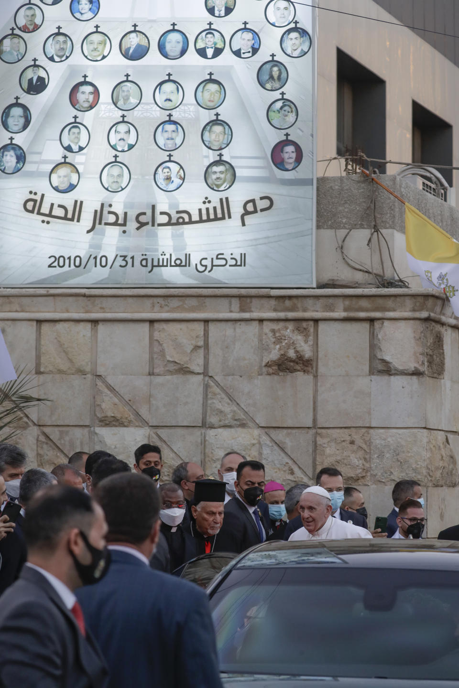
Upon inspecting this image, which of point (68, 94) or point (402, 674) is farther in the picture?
point (68, 94)

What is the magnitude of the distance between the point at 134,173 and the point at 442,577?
56.6 feet

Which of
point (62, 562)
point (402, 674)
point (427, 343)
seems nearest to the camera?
point (62, 562)

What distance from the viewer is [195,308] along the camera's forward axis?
24.0 meters

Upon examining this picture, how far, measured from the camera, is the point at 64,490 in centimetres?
504

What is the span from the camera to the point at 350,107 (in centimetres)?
3587

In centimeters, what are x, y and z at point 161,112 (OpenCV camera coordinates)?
(-85, -287, 2492)

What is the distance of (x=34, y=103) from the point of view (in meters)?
25.2

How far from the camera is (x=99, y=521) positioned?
196 inches

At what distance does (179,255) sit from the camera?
2436 centimetres

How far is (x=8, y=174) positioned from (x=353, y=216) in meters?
4.34

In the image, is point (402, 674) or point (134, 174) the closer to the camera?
point (402, 674)

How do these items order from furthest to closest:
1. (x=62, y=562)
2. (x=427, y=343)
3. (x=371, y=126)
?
(x=371, y=126) → (x=427, y=343) → (x=62, y=562)

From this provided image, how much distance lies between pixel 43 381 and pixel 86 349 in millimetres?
646

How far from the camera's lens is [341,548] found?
28.9 feet

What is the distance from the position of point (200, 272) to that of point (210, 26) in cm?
322

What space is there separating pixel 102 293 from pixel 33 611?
19611 mm

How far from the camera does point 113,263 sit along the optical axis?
24.5 metres

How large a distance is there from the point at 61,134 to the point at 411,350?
5346 mm

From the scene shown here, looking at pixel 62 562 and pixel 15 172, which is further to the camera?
pixel 15 172

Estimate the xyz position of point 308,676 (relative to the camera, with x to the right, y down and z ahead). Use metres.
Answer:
(0.28, 1.19, 7.16)

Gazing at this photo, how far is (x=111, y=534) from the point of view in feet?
18.5

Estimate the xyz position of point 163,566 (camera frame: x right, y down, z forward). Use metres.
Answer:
(-0.31, 1.04, 9.36)
